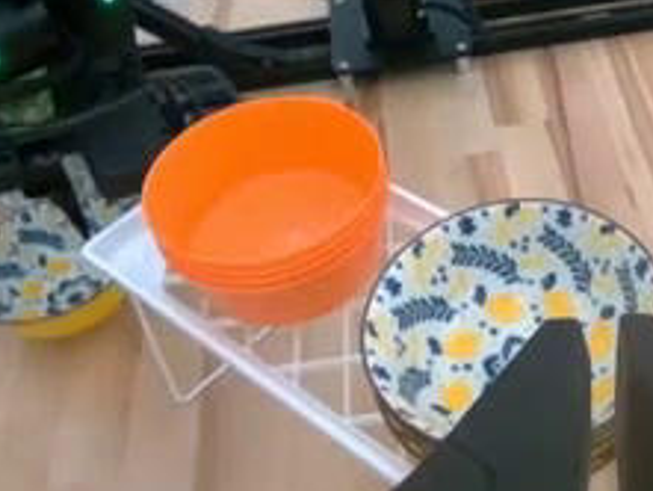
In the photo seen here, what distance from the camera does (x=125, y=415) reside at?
673 millimetres

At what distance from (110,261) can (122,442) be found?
6.25 inches

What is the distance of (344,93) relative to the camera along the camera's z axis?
0.86 m

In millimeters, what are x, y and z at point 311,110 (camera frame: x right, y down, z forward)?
(-6, -73, 529)

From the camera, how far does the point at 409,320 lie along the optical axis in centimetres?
41.4

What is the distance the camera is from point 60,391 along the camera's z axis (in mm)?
699

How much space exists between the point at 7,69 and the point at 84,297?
0.720ft

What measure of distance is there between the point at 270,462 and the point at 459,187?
0.26 meters

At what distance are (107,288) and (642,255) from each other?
413mm

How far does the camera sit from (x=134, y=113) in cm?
61.7

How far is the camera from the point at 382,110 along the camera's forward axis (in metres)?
0.84

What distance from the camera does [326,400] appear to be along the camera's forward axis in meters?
0.52

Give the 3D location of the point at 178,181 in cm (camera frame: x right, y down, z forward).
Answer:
(-7.2, -3.3, 51.2)

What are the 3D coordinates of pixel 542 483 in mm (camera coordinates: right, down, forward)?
(15, 17, 67)

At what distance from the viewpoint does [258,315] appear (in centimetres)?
47.5

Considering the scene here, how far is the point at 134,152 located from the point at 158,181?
0.407ft

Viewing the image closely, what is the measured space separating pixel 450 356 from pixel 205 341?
137 mm

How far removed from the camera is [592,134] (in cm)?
76.5
